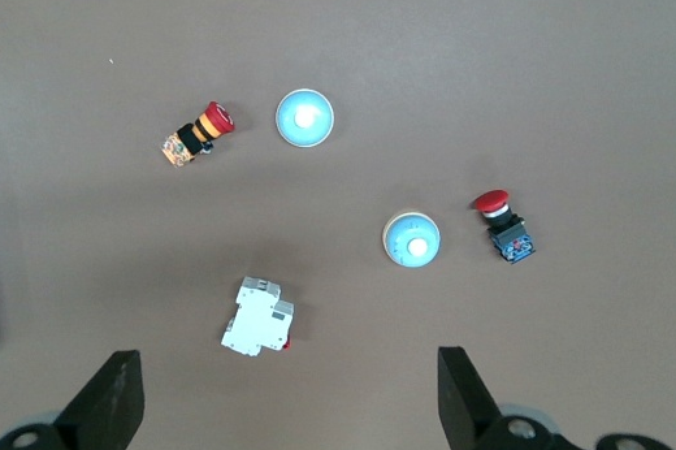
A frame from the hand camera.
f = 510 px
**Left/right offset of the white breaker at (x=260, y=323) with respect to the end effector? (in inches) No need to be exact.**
2 inches to the left

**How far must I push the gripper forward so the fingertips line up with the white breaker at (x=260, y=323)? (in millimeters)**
379 millimeters

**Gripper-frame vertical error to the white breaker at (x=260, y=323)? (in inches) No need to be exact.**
6 inches down

